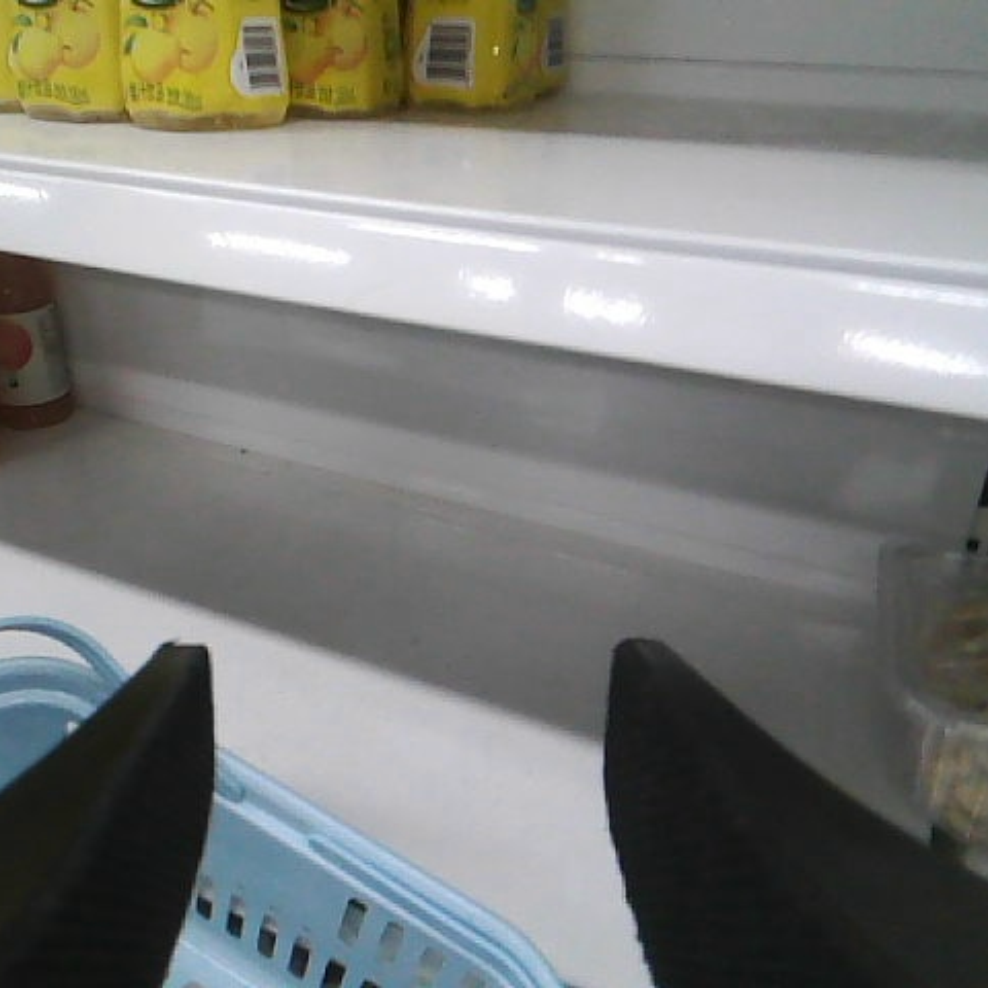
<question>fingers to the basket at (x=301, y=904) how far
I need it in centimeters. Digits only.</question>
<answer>27</answer>
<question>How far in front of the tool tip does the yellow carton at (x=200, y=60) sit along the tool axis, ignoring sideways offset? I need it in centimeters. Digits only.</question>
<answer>34</answer>
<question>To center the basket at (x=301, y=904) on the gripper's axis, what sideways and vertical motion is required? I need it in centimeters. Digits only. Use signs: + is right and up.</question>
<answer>[-4, -20]</answer>
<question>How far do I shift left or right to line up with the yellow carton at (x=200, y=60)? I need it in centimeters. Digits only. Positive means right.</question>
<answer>-8</answer>
